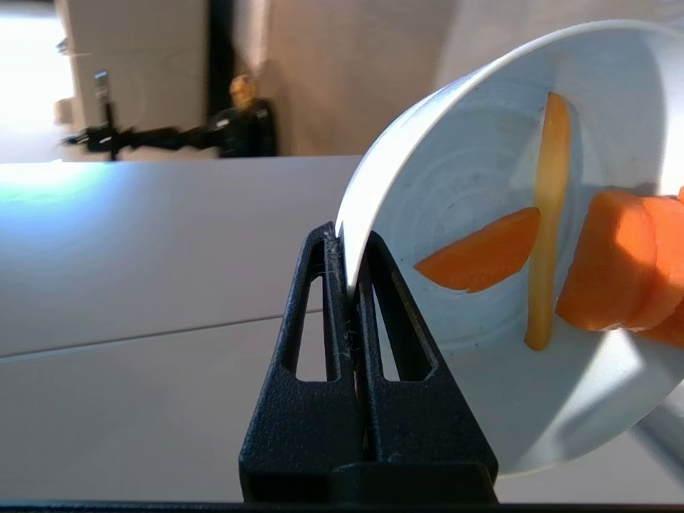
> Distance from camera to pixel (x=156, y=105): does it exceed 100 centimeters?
yes
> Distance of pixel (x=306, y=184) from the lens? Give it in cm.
Roughly 73.6 centimeters.
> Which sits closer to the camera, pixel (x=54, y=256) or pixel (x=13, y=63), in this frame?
Pixel (x=54, y=256) is in front.
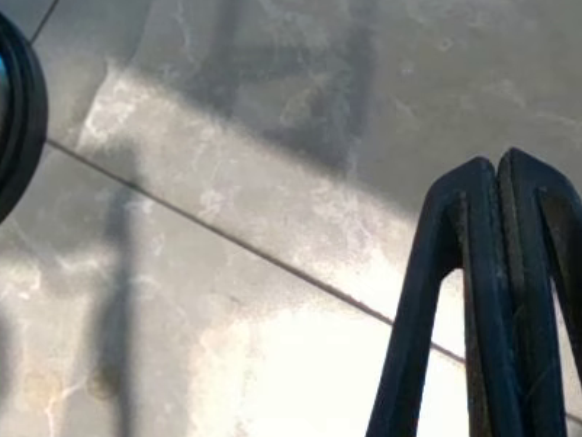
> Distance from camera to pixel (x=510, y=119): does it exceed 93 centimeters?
no
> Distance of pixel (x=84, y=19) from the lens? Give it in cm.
Roughly 73.5 centimeters.
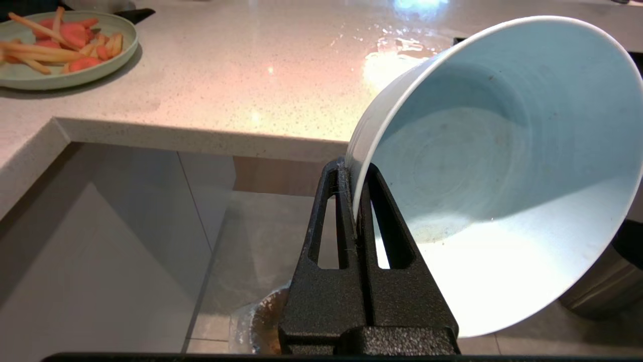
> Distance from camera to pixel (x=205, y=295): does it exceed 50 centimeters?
yes
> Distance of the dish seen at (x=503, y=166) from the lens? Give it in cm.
Roughly 20.7 centimeters.
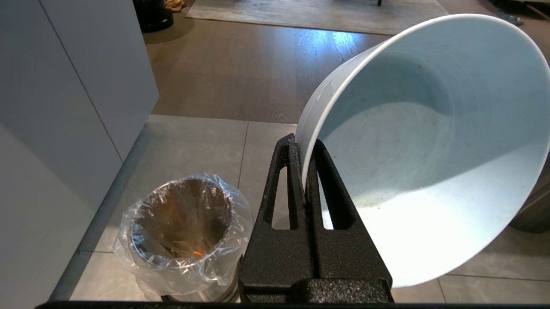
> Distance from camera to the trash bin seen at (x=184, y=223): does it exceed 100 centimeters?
no
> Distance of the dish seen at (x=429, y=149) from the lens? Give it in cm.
Roughly 20.3 centimeters.
